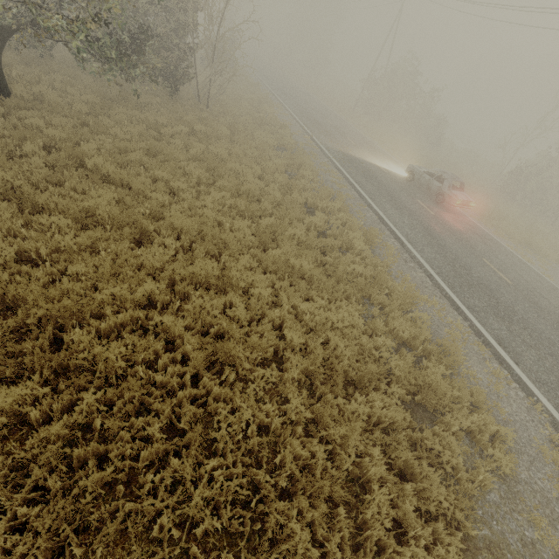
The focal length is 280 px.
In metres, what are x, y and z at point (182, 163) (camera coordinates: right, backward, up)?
(-3.54, -10.17, 4.21)

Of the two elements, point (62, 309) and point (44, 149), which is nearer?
point (62, 309)

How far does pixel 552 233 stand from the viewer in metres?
18.3

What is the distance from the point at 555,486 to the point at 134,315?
8.30 metres

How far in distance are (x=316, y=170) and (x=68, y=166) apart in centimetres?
1024

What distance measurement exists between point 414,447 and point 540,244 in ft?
55.4

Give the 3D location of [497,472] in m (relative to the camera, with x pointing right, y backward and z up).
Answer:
(3.92, -5.03, -3.48)

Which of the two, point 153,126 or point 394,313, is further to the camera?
point 153,126

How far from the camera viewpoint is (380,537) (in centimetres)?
377

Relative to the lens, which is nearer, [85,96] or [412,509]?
[412,509]

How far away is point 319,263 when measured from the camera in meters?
8.32

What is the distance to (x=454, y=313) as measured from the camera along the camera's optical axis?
841 cm

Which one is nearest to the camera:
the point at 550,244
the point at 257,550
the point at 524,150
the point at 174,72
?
the point at 257,550

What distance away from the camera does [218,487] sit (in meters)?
3.68

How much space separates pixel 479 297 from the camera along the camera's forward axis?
30.2ft

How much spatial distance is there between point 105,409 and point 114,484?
927mm

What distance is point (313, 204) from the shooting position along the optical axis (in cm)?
1109

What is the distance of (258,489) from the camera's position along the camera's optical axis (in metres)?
3.97

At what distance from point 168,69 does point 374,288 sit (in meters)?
16.4

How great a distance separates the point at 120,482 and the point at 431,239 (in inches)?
485

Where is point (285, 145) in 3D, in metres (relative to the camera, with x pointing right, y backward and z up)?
(0.31, -15.48, 7.43)

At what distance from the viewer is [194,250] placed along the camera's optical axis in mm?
7086

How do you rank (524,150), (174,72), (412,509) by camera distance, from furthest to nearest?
1. (524,150)
2. (174,72)
3. (412,509)
